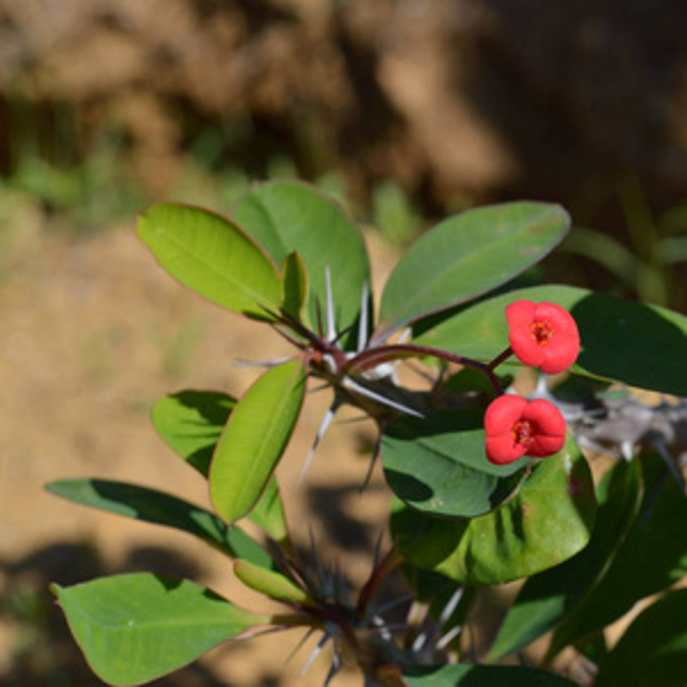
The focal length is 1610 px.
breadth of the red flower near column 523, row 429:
12 millimeters
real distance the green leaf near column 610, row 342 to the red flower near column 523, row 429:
33 millimeters
